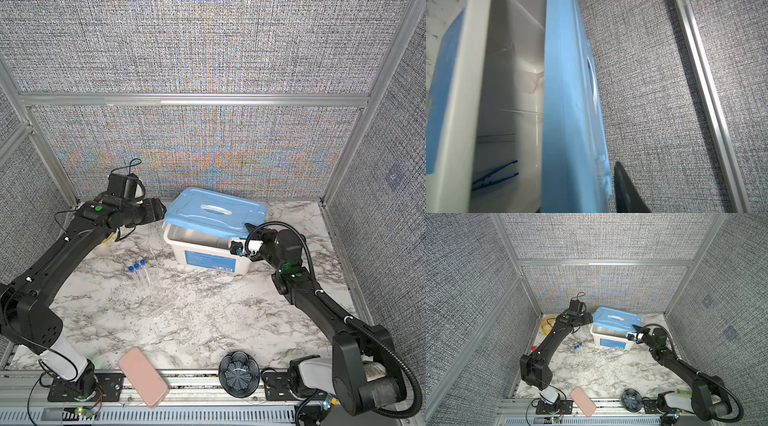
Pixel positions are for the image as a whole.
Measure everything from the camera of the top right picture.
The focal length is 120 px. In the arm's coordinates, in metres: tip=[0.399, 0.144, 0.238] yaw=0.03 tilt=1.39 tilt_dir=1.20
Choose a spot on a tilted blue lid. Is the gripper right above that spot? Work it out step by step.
Tilted blue lid: pixel (567, 110)
Going straight down, the gripper lands at: (444, 184)
Offset right in the picture ~ -0.055 m, ignoring height (the point only appears right of the landing spot because of the viewpoint)
Offset up in the picture ~ 0.016 m
Picture right, in the arm's axes = (cos(yaw), sin(yaw)) = (cos(0.03), sin(0.03)) = (1.000, 0.030)
Picture up, in the arm's axes = (-sin(yaw), cos(yaw)) = (-0.030, 1.000)
Move = offset right * picture right + offset up * picture up = -0.055 * (1.000, 0.030) + 0.016 * (-0.030, 1.000) = (-0.055, 0.014) m
Goal = tip + move = (0.399, 0.144) + (-0.055, 0.014) = (0.344, 0.158) m
Length of the move = sqrt((-0.055)**2 + 0.014**2) = 0.057 m
Lined up (within 0.02 m)? 0.057 >= 0.02, so no
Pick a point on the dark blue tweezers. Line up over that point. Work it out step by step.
Dark blue tweezers: pixel (499, 180)
Going straight down, the gripper lands at: (444, 184)
Offset right in the picture ~ 0.069 m
Offset up in the picture ~ 0.011 m
Picture right, in the arm's axes = (cos(yaw), sin(yaw)) = (cos(0.03), sin(0.03)) = (1.000, 0.030)
Picture up, in the arm's axes = (-sin(yaw), cos(yaw)) = (-0.030, 1.000)
Move = offset right * picture right + offset up * picture up = 0.069 * (1.000, 0.030) + 0.011 * (-0.030, 1.000) = (0.069, 0.013) m
Goal = tip + move = (0.399, 0.144) + (0.069, 0.013) = (0.468, 0.157) m
Length of the move = sqrt(0.069**2 + 0.013**2) = 0.070 m
Already lined up (within 0.02 m)? 0.070 >= 0.02, so no
